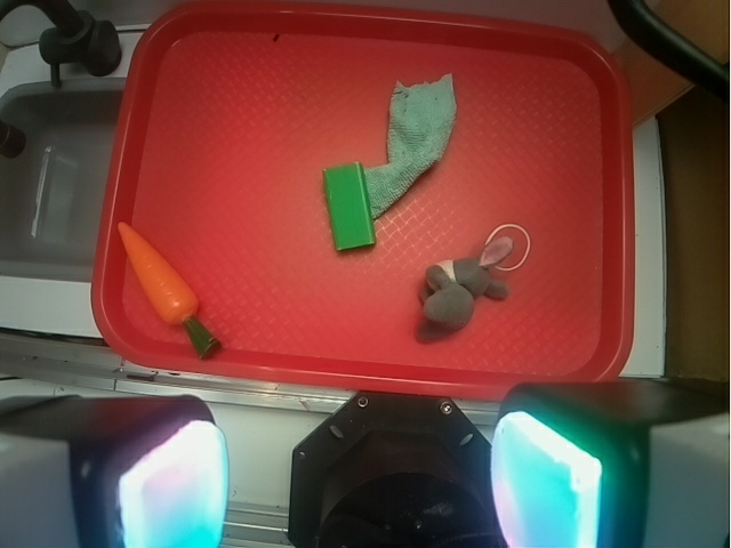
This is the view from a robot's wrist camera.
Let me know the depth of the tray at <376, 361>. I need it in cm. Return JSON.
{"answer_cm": 28.5}

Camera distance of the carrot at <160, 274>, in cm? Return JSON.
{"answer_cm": 28.1}

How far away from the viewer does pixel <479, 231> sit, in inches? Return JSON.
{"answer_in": 11.5}

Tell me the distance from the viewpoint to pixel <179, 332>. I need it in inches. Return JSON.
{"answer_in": 11.3}

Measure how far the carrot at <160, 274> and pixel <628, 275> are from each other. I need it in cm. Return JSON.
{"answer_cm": 35.7}

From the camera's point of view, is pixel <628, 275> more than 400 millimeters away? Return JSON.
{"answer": false}

